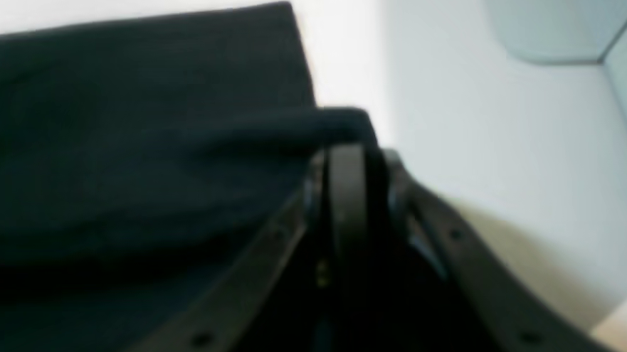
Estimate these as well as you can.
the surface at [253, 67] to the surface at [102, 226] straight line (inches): 4.1
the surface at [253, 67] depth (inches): 8.4
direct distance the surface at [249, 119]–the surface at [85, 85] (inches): 3.4
